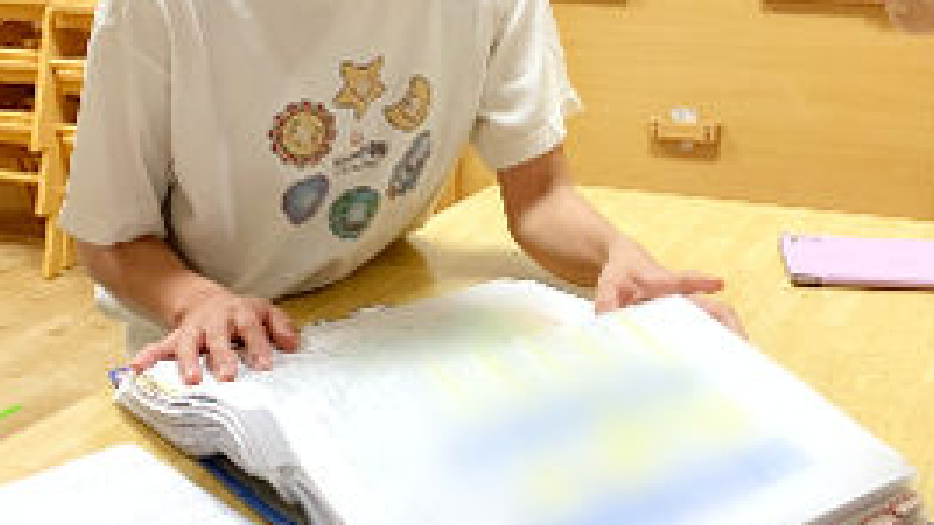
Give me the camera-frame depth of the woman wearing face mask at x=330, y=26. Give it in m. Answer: 1.164 m
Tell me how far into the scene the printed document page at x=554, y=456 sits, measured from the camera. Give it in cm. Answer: 82.0 cm
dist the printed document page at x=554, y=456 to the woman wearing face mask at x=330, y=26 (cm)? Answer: 45.1 cm
